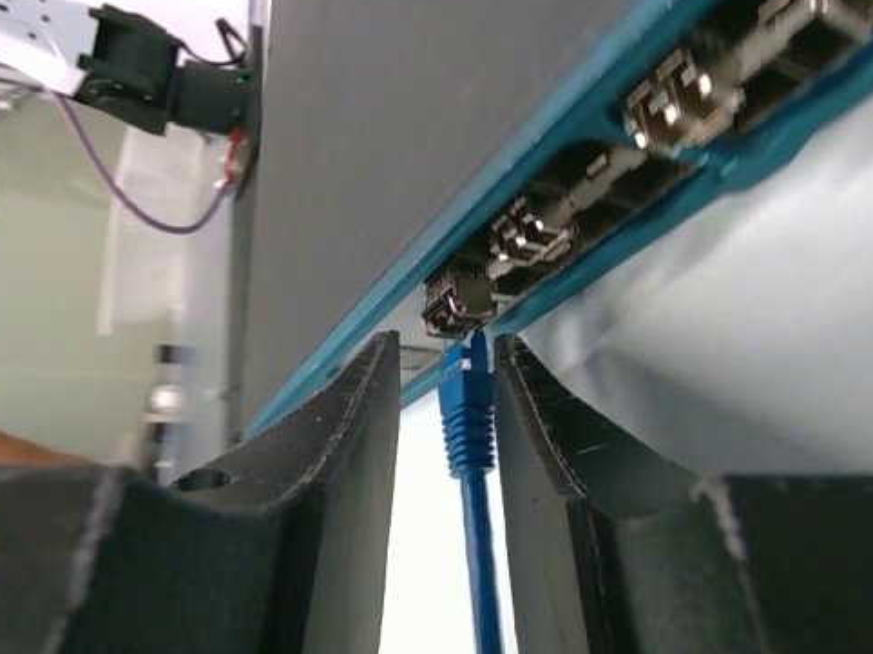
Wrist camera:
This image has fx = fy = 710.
Estimate how far from the lens the port is.
[A] 28.9 cm
[B] 60.1 cm
[C] 13.9 cm
Answer: [C]
Measure how far the blue plug is from the gripper's fingertips. Answer in centimeters.
Answer: 1.3 cm
Looking at the image, how far left or right of the fingertips is the port, in centimeters?
Answer: Right: 0.3 cm
